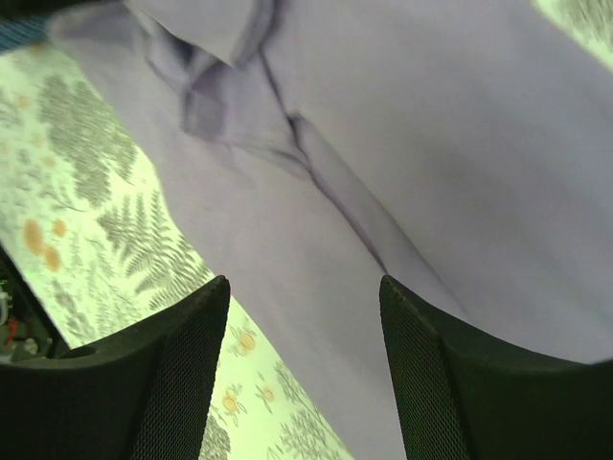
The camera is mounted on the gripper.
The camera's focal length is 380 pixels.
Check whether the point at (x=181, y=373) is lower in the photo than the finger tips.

yes

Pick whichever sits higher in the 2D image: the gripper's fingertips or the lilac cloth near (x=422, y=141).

the lilac cloth near (x=422, y=141)

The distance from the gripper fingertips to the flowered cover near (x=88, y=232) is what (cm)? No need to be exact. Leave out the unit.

30

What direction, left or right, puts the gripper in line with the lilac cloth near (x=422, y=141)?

right

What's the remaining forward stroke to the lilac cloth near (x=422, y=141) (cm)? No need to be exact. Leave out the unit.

9

